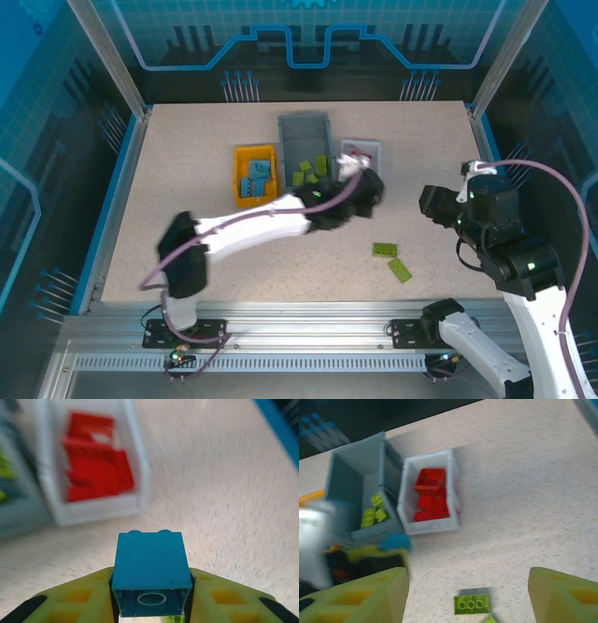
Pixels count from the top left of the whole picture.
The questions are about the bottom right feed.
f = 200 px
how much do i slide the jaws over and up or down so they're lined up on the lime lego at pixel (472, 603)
right by 11 mm, down by 250 mm
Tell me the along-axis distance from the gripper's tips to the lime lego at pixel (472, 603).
around 173 mm
